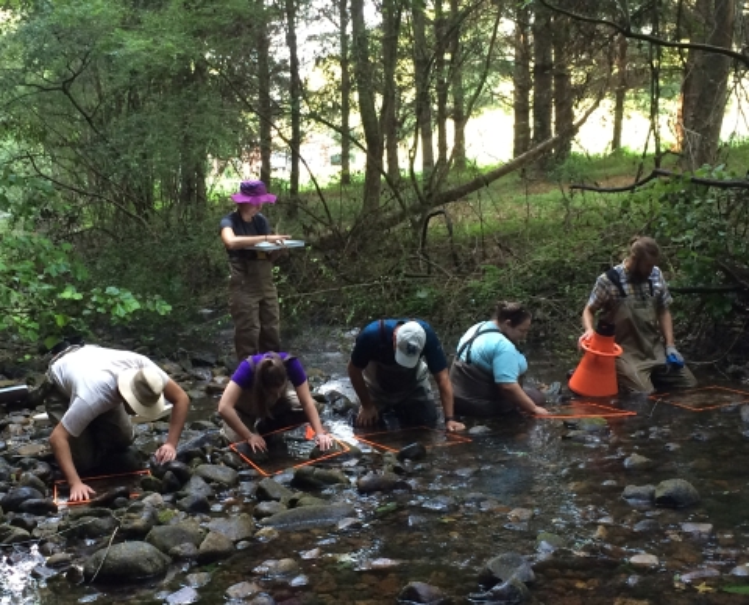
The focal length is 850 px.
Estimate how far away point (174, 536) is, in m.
3.951
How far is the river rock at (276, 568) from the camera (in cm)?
370.1
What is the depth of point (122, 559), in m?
3.666
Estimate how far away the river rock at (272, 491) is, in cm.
465.6
